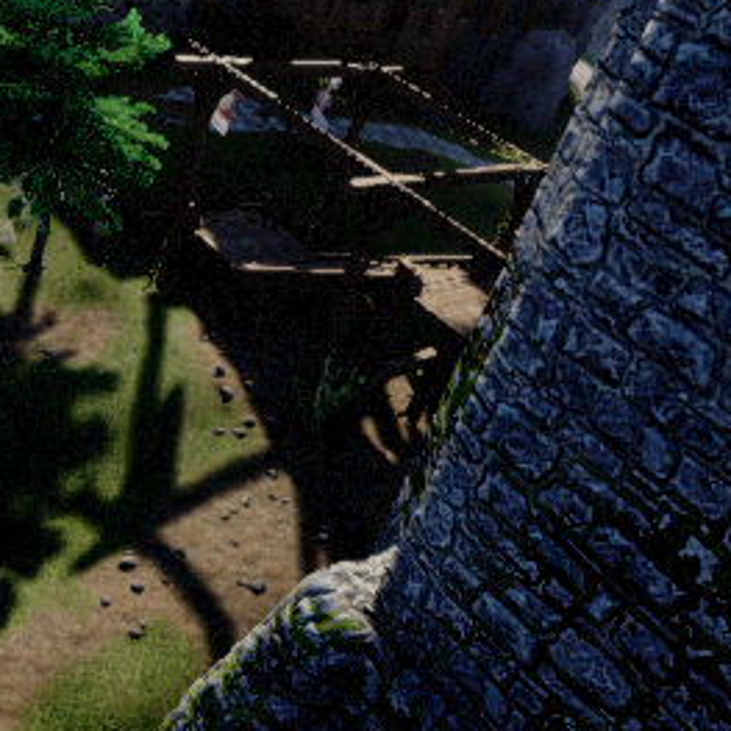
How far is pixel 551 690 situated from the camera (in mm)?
9120

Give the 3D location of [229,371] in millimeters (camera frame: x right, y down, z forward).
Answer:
(-3484, 124, 22593)

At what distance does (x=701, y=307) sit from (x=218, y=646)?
1194cm

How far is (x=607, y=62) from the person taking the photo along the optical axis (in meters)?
13.3

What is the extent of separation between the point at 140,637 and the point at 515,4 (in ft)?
155

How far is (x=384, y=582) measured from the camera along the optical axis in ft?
35.1

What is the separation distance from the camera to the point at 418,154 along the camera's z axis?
125 feet

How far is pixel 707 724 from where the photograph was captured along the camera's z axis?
801 centimetres

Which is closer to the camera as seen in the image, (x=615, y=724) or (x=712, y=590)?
(x=712, y=590)

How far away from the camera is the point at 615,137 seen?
24.6ft

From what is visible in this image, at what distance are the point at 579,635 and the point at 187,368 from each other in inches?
587

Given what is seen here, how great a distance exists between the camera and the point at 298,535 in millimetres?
19011

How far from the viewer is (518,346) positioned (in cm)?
858

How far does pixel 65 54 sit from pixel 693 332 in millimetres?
15932

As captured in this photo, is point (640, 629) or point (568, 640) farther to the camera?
point (568, 640)

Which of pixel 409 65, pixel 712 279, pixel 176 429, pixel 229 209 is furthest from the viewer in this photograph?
pixel 409 65

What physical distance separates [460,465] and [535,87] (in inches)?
1854

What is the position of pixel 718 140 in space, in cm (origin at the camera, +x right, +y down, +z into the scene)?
(271, -174, 687)

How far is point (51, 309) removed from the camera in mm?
22978

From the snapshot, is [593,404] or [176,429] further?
[176,429]

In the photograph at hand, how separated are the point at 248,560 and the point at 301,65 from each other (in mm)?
12805

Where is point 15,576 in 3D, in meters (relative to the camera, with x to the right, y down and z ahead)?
(-6.53, 3.92, 16.54)

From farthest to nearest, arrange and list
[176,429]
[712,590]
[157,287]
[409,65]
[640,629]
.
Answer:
[409,65] > [157,287] > [176,429] > [640,629] > [712,590]
